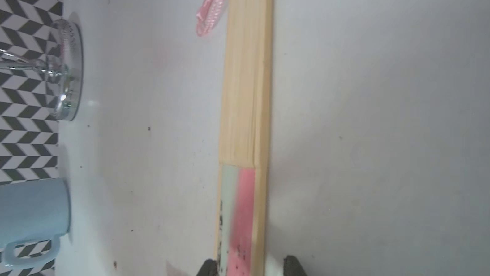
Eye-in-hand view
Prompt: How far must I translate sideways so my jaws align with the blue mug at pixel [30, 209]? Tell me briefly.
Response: Approximately 31.9 cm to the left.

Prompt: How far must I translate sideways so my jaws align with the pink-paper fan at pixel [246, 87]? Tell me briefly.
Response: Just about 0.5 cm to the right.

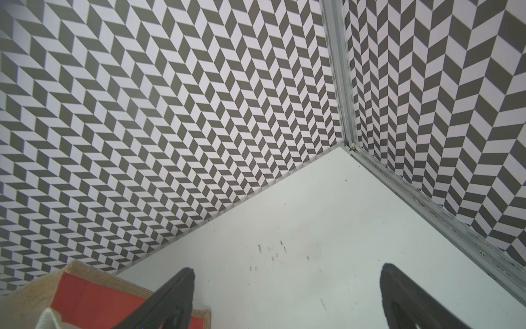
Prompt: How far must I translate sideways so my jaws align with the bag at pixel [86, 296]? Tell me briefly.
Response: Approximately 19.9 cm to the left.

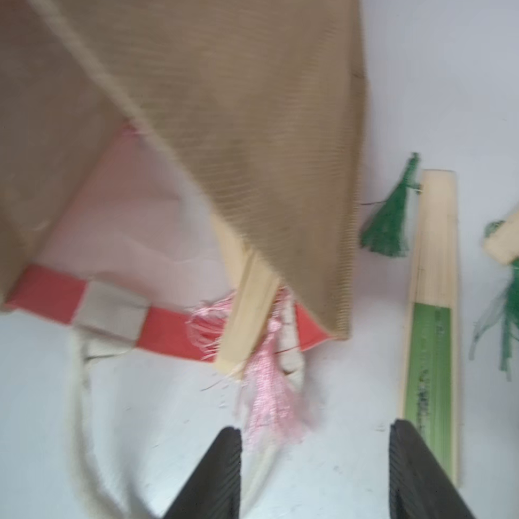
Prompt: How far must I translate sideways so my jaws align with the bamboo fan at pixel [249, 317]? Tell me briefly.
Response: Approximately 2.3 cm to the left.

